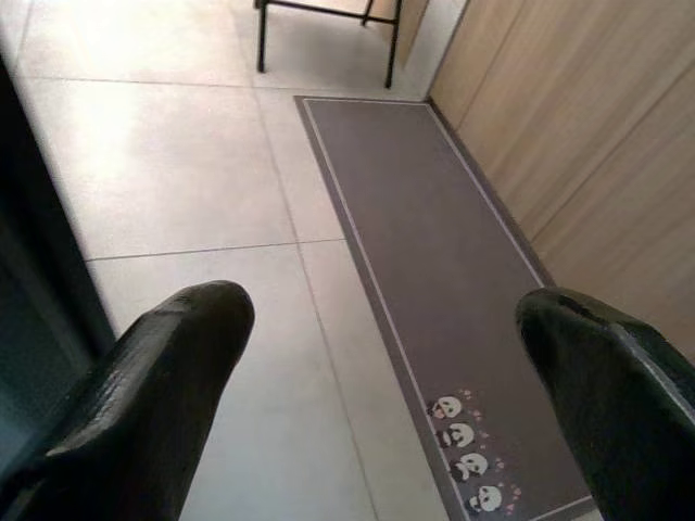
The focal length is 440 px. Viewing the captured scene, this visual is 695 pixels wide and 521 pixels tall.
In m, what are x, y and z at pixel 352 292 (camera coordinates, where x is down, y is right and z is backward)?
(0.076, 0.008, -0.951)

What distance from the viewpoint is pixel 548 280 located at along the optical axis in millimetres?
1090

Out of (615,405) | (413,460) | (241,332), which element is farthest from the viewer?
(413,460)

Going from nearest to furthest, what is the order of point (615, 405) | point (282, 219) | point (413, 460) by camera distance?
point (615, 405) < point (413, 460) < point (282, 219)

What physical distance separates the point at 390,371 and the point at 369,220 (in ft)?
1.253

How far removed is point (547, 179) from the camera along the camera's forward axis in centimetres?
109.5

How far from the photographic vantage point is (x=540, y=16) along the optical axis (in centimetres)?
104.0

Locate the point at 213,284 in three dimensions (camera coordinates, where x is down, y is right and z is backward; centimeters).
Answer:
(0.6, -3.0, -9.6)

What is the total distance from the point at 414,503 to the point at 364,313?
362 millimetres

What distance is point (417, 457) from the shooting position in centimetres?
78.6

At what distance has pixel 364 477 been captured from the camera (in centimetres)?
74.9

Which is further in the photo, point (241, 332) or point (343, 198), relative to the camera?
point (343, 198)

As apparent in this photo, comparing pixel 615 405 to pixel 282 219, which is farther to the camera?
pixel 282 219

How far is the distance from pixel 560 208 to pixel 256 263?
2.435 ft

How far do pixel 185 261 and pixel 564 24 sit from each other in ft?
3.233

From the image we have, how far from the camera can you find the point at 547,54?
103.7 centimetres

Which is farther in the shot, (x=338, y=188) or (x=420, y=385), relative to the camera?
(x=338, y=188)

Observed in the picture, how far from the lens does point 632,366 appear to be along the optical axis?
0.066 m

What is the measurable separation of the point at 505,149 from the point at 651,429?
4.133 feet

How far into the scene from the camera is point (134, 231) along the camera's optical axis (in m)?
0.922

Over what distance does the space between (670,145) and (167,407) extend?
101.2cm

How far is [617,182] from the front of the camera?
0.921 m

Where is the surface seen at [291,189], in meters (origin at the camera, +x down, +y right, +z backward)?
(-0.169, -0.141, -1.087)
